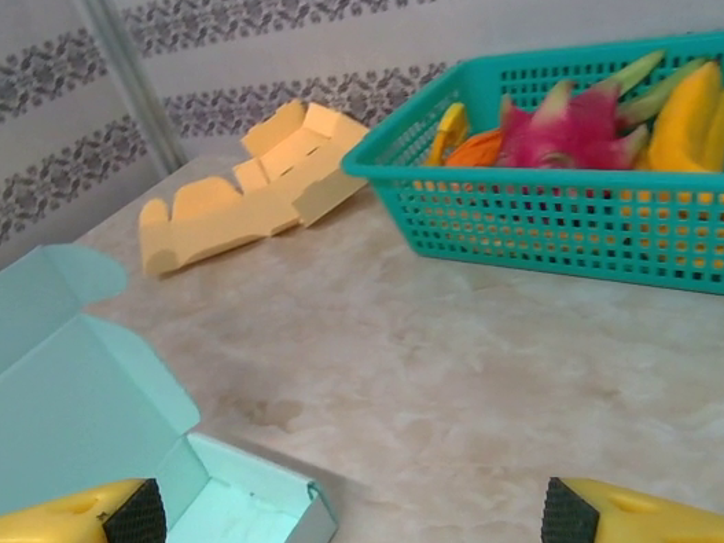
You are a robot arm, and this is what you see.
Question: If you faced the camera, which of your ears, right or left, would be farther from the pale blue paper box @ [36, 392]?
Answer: left

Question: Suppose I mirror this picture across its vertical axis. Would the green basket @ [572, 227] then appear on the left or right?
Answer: left

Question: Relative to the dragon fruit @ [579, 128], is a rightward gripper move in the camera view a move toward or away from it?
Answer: toward

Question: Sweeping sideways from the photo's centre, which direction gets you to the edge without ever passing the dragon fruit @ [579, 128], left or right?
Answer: left

